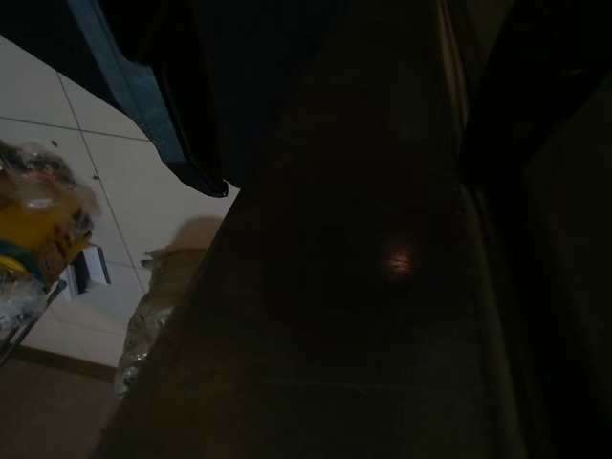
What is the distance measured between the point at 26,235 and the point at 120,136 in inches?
14.91

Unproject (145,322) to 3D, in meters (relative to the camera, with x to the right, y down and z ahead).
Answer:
(-0.408, 0.220, 0.944)

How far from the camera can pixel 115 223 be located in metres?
1.153

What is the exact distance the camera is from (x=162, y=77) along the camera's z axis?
66 mm

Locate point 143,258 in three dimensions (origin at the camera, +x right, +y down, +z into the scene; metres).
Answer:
(-0.536, 0.075, 1.230)

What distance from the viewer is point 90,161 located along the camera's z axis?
1.023 m

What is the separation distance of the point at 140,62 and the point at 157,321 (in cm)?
96.3

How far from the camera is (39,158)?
103.8cm

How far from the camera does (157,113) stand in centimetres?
8.0

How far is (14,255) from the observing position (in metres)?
0.963

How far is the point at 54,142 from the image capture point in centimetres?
100.5

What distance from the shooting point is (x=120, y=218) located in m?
1.141

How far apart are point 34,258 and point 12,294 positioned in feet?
0.334

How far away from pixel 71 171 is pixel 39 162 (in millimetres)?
84

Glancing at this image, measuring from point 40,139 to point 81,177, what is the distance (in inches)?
5.35

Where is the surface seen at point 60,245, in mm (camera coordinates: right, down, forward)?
(-718, 28, 1083)

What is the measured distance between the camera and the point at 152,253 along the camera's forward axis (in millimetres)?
1211

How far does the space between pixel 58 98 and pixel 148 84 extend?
1079 mm
